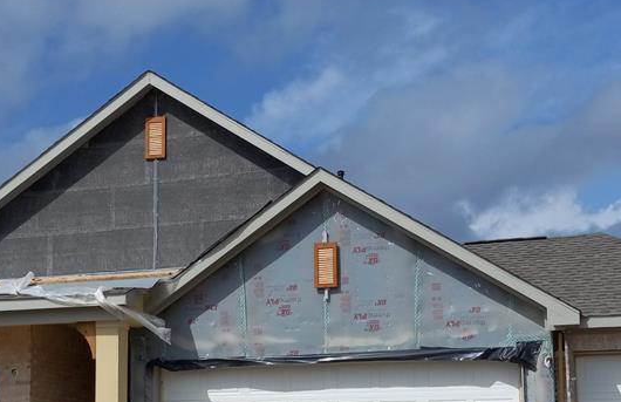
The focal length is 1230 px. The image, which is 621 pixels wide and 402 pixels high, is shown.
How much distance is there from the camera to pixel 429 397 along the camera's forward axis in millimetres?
17322

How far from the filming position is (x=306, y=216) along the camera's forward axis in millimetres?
18036

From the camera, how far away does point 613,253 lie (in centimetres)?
1986

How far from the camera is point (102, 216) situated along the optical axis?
20800mm

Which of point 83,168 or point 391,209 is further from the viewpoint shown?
point 83,168

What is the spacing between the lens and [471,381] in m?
17.2

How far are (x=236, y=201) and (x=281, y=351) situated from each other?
11.0 ft

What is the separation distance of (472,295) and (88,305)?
17.6ft

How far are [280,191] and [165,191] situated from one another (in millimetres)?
1999

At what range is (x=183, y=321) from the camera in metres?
18.3

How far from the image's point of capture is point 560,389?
55.3 ft

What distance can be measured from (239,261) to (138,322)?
5.65ft

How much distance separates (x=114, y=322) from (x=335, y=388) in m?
3.29

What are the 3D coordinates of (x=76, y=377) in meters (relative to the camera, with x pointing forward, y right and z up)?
(20.31, -3.85, -2.91)

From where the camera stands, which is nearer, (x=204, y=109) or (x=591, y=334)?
(x=591, y=334)

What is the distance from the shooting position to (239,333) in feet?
59.1

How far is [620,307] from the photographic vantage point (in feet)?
55.9

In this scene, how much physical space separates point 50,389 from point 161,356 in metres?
2.31

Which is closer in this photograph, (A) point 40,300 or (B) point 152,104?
(A) point 40,300

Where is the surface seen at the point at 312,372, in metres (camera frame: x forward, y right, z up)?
(17.81, 0.02, -2.46)

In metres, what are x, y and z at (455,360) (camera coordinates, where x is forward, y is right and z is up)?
(17.12, 2.00, -2.20)
